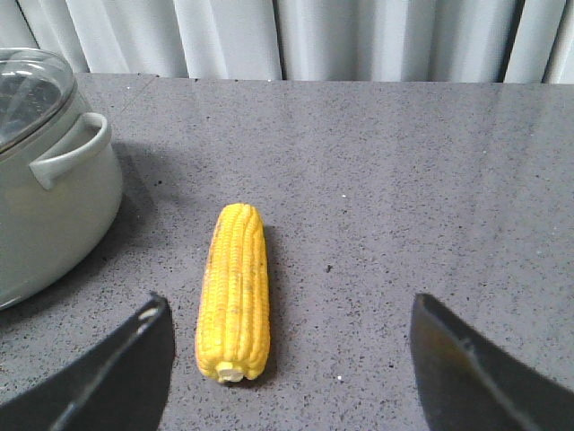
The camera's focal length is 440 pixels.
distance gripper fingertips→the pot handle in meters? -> 0.314
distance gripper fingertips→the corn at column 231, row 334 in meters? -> 0.178
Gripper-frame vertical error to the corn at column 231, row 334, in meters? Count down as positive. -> 0.106
